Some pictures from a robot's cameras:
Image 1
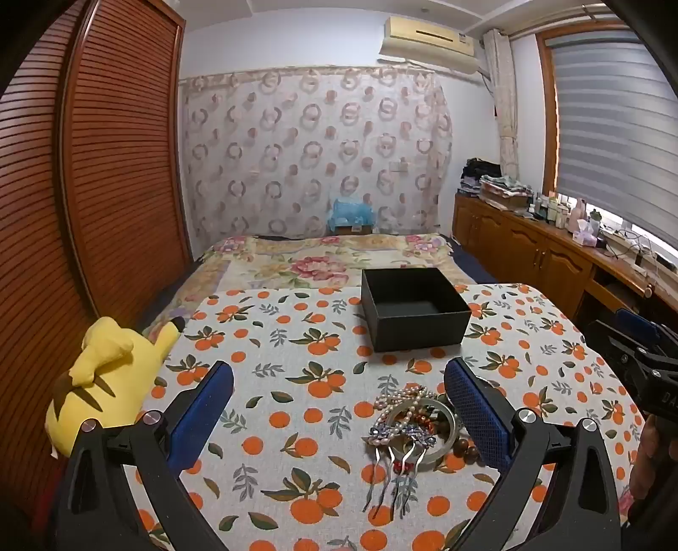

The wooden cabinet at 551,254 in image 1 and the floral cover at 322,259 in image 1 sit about 133.8 centimetres from each other.
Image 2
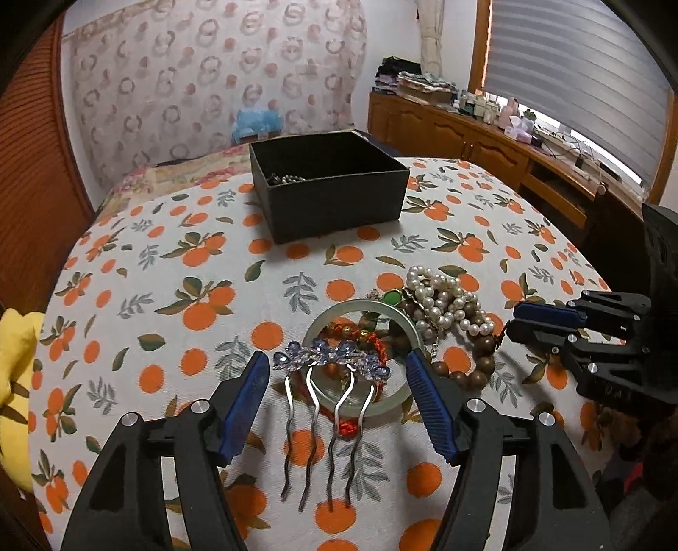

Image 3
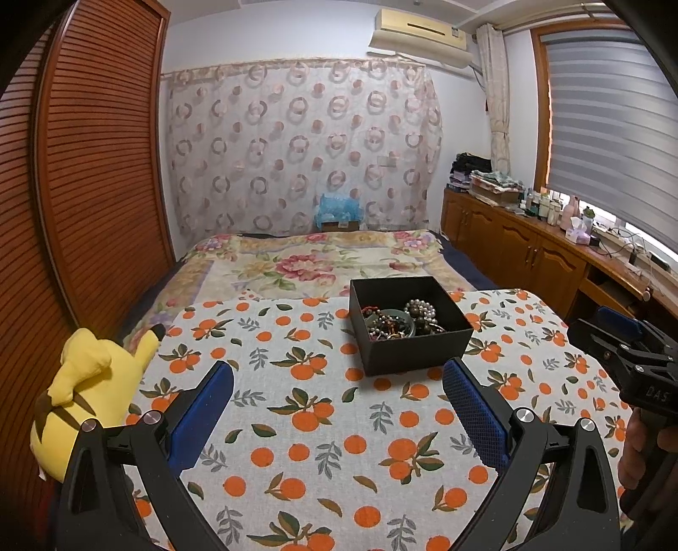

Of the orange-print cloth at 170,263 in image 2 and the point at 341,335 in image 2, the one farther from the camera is the orange-print cloth at 170,263 in image 2.
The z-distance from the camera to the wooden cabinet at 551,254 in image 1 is 113.6 centimetres.
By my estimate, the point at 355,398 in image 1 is 26.5 centimetres from the camera.
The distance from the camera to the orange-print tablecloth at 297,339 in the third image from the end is 34.8 centimetres.
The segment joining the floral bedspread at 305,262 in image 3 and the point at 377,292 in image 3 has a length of 90.0 centimetres.
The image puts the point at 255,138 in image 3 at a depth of 173.3 centimetres.
